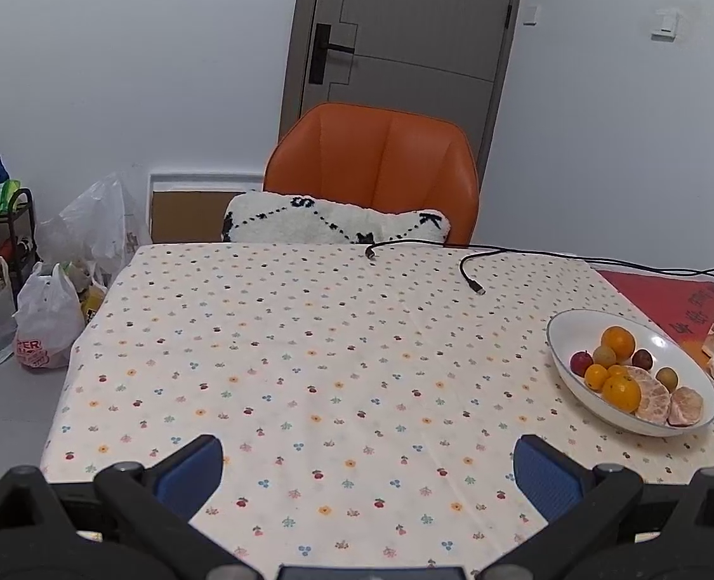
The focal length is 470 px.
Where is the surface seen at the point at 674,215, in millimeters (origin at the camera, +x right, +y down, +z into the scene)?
(827, -213, 1026)

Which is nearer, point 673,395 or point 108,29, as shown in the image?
point 673,395

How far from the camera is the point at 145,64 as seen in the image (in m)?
1.47

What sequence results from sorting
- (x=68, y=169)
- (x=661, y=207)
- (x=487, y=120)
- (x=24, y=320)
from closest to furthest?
(x=661, y=207) < (x=24, y=320) < (x=68, y=169) < (x=487, y=120)

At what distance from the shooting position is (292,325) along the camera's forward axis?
46.6 cm

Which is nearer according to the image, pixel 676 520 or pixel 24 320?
pixel 676 520

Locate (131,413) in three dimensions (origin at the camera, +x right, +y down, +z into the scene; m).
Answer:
(-0.173, 0.091, 0.322)

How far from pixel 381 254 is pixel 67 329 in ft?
3.77

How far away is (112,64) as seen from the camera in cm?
142.8

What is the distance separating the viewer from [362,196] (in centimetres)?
109.0

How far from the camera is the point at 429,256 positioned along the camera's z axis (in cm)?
67.5

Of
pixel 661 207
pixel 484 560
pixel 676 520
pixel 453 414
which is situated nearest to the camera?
pixel 676 520

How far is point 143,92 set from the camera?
4.973 feet

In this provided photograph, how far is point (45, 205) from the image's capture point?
158.1 cm

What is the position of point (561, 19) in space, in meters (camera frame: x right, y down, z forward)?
(0.730, -1.008, 1.408)

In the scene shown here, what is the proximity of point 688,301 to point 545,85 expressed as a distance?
1.13 meters

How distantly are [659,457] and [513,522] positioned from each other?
182mm

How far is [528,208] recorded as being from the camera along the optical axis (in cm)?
167.7

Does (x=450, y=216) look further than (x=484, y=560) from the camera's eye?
Yes

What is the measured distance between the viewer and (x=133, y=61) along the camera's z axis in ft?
4.76

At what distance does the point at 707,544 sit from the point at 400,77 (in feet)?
6.19

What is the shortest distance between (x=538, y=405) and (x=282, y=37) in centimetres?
161.6

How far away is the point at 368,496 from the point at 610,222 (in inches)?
50.54
